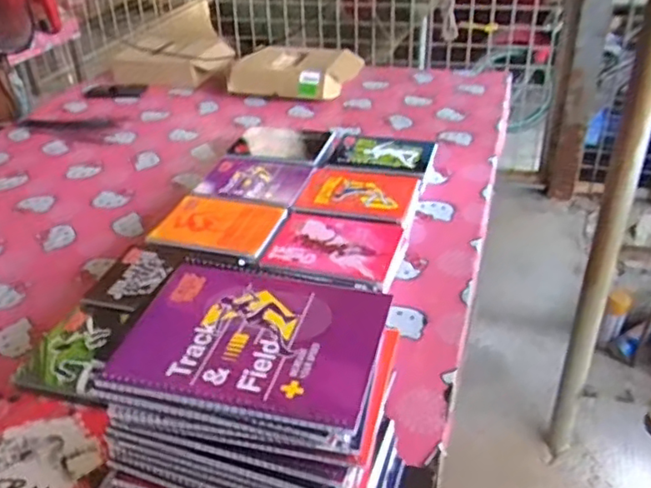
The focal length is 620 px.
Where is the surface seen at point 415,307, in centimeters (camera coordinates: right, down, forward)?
(13.8, 9.8, 95.7)

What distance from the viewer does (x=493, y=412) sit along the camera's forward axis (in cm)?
187.5

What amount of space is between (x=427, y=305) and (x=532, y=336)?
145.7cm

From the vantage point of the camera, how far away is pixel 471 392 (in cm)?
190.3

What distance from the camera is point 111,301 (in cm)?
90.7

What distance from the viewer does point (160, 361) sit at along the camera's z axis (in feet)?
1.540

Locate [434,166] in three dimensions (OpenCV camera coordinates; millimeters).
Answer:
(229, -164, 1316)

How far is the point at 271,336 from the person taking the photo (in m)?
0.488

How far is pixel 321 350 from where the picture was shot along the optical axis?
473 mm

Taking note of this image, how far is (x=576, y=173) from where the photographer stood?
2.073 m

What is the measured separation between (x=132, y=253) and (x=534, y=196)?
1.445 metres

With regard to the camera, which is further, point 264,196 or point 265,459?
point 264,196

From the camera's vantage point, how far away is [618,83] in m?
1.927

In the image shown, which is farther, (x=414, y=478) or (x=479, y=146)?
(x=479, y=146)

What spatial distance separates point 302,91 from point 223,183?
1.856 feet

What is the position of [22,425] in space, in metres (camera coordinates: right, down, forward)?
(-0.355, 0.213, 0.717)

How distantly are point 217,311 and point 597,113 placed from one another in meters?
1.868

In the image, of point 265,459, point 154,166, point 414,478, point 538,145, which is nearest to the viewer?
point 265,459

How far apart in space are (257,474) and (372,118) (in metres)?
1.223

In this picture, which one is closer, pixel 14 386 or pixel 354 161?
pixel 14 386

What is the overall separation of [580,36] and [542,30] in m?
0.121

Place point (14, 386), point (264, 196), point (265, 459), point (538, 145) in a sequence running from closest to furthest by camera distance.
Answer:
point (265, 459) → point (14, 386) → point (264, 196) → point (538, 145)

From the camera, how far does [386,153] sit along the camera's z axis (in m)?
1.267
